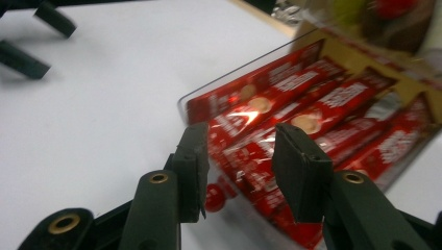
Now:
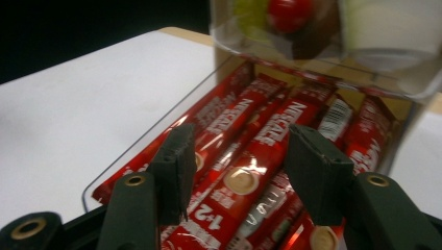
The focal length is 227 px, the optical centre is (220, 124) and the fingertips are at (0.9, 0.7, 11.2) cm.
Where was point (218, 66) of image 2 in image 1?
[298, 36]
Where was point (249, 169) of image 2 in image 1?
[312, 119]
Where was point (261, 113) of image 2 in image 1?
[320, 86]
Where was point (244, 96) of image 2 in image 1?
[310, 69]
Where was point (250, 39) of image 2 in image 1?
[339, 19]
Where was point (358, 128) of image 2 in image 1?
[404, 117]
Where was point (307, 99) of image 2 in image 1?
[367, 83]
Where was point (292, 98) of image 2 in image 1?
[354, 79]
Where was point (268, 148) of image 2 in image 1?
[329, 109]
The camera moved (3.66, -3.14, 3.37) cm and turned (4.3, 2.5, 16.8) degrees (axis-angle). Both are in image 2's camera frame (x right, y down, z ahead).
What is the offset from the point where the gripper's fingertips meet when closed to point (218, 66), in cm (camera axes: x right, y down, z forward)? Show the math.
In image 1: (298, 36)
Lens distortion: small
Corrected for the turn = (298, 36) rotated by (-4.3, -2.5, -16.8) degrees = (260, 39)
Parallax in x = 260 - 218 = 42 px
Pixels from centre = 260 - 220 = 40 px
Depth = (focal length * move right - pixels from centre * move ahead) / parallax = (227 * 3.66 - 40 * 3.37) / 42 = (830.82 - 134.8) / 42 = 696.02 / 42 = 16.6 cm
Right of the camera = (x - centre x) * depth / focal length = (218 - 220) * 16.6 / 227 = -0.1 cm
Down from the camera = (y - centre y) * depth / focal length = (66 - 124) * 16.6 / 227 = -4.2 cm
From the fingertips = (right, down, depth) - fingertips = (-0.1, -4.2, 16.6) - (0.9, 0.7, 11.2) = (-1.0, -4.9, 5.4) cm
If I closed now, would that point be between the fingertips? no
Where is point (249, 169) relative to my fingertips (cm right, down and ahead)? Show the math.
In image 1: (312, 119)
Lens distortion: small
Corrected for the turn = (312, 119) rotated by (-4.3, -2.5, -16.8) degrees = (298, 111)
Parallax in y = 111 - 169 = -58 px
Pixels from centre = 111 - 124 = -13 px
Depth = (focal length * move down - pixels from centre * move ahead) / parallax = (227 * (-3.14) - (-13) * 3.37) / (-58) = (-712.78 - (-43.81)) / (-58) = -668.97 / (-58) = 11.5 cm
Right of the camera = (x - centre x) * depth / focal length = (249 - 220) * 11.5 / 227 = 1.5 cm
Down from the camera = (y - centre y) * depth / focal length = (169 - 124) * 11.5 / 227 = 2.3 cm
From the fingertips = (right, down, depth) - fingertips = (1.5, 2.3, 11.5) - (0.9, 0.7, 11.2) = (0.6, 1.6, 0.3) cm
If I closed now, would that point be between the fingertips? maybe
